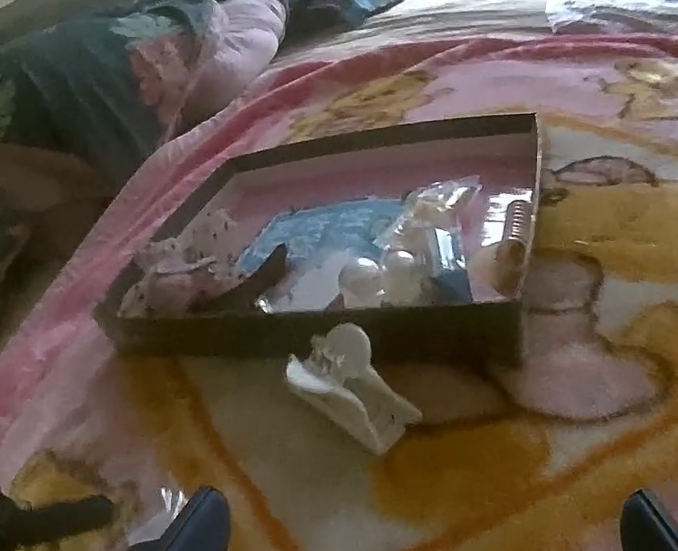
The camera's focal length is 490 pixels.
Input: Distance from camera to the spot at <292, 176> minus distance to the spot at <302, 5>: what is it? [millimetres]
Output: About -763mm.
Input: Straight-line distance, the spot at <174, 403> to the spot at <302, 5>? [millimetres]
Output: About 1265mm.
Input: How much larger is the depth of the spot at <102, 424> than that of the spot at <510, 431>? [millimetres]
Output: About 98mm.
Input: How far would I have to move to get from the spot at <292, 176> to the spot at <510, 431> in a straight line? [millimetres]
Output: About 343mm.
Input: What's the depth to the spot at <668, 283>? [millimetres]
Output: About 224mm.
